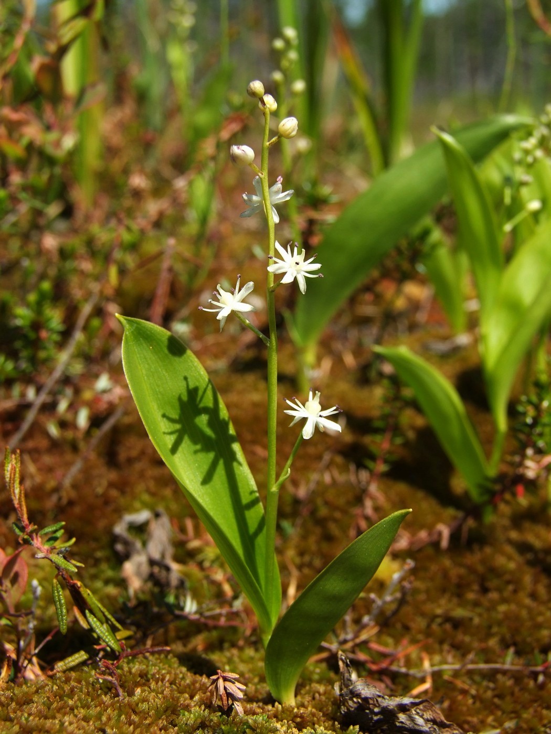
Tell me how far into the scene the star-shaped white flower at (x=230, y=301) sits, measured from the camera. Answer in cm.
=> About 13.4 centimetres from the camera.
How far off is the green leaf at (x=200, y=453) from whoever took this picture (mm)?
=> The depth is 145 millimetres.
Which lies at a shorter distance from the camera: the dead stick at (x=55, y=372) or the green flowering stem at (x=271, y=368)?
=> Should be the green flowering stem.
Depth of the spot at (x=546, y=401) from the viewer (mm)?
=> About 187 millimetres from the camera.
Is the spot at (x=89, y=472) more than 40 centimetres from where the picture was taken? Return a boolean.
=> False
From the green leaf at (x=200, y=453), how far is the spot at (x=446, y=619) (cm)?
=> Close to 7.5 centimetres.
